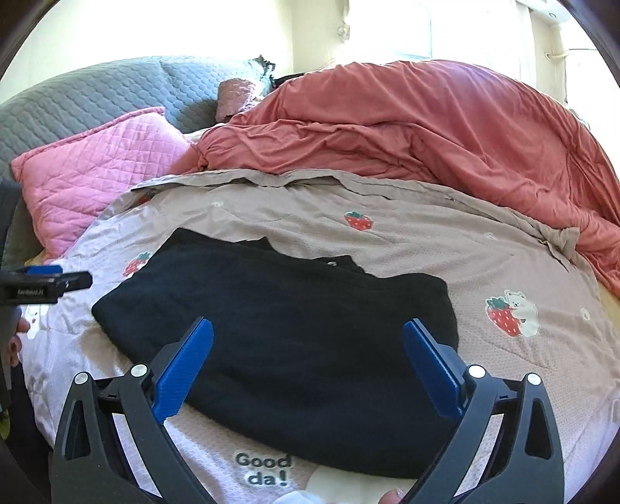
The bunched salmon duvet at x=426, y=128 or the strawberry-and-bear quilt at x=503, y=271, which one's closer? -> The strawberry-and-bear quilt.
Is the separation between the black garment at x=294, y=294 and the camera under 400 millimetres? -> Yes.
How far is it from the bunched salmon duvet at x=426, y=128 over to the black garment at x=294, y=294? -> 515 millimetres.
